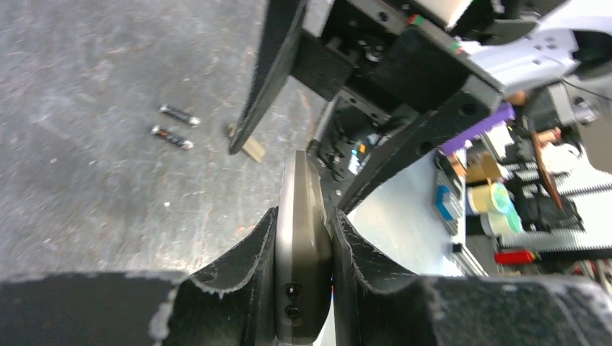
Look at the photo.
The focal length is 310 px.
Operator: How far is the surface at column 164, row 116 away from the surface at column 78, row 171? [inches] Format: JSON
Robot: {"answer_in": 3.9}
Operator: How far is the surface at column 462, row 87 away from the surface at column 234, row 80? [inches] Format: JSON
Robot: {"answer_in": 12.8}
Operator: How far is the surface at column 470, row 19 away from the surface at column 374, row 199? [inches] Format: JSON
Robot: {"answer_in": 15.2}
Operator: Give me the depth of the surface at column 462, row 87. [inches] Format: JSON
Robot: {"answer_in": 6.1}
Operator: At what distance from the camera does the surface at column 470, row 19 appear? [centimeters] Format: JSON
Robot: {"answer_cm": 23.8}
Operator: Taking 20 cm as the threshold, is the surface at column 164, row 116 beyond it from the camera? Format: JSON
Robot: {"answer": true}
